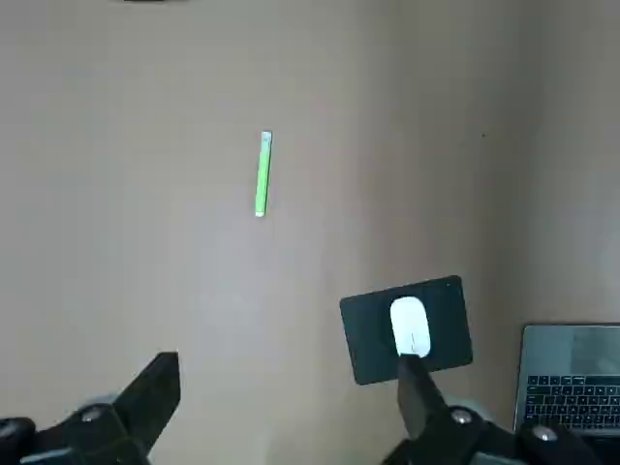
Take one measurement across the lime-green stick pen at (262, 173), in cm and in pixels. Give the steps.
Real size ≈ 13.6 cm
Opposite edges: (259, 216), (267, 130)
Size in the image = √((267 − 259)² + (216 − 130)²) = 86 px
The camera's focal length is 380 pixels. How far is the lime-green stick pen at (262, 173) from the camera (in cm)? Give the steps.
Depth = focal length × real size ÷ size in the image = 380 × 13.6 ÷ 86 = 60.1 cm
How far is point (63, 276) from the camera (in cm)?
63.1
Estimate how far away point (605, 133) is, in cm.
58.5
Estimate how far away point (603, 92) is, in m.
0.576
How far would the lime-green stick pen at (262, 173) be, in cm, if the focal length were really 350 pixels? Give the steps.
Depth = focal length × real size ÷ size in the image = 350 × 13.6 ÷ 86 = 55.3 cm
